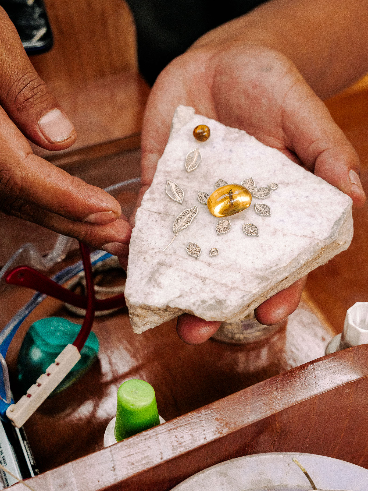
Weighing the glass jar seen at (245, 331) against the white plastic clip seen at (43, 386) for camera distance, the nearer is the white plastic clip.
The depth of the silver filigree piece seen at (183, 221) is 12 in.
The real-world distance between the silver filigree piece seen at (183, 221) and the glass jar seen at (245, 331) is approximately 3 in.
